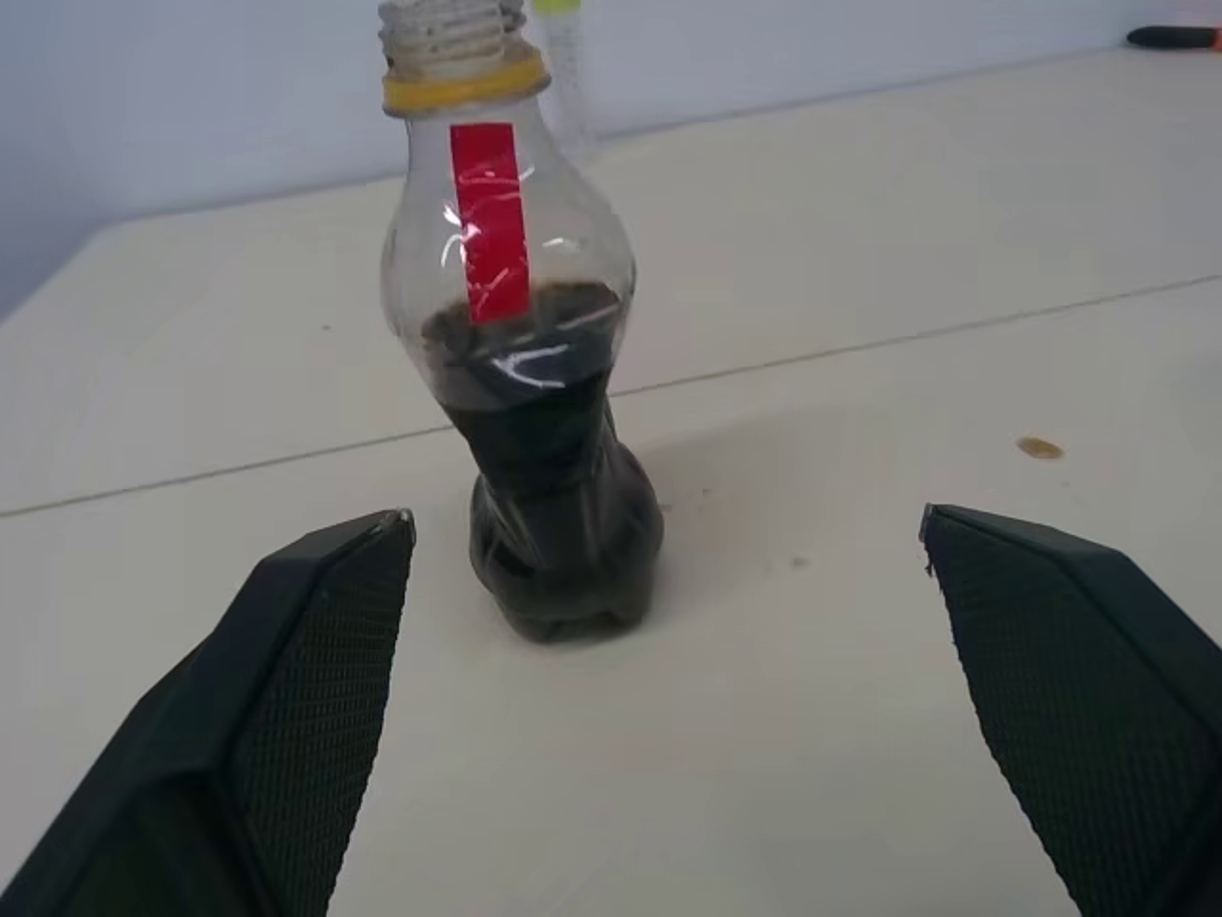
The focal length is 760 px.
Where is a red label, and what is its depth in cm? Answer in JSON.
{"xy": [482, 151], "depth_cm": 14.5}
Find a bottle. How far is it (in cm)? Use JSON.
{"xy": [506, 258], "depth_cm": 15.1}
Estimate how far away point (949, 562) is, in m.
0.095
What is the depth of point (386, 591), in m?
0.090
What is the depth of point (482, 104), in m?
0.141
